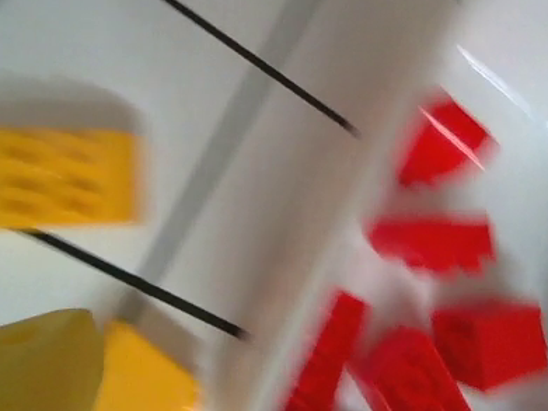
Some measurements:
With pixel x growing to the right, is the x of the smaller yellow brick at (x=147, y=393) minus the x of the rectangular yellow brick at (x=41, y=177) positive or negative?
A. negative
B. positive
B. positive
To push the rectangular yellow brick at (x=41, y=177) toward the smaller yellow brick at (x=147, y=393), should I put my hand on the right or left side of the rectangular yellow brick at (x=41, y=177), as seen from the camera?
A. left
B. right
A. left
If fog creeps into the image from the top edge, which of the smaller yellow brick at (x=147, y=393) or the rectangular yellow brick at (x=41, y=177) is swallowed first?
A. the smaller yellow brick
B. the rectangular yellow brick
B. the rectangular yellow brick
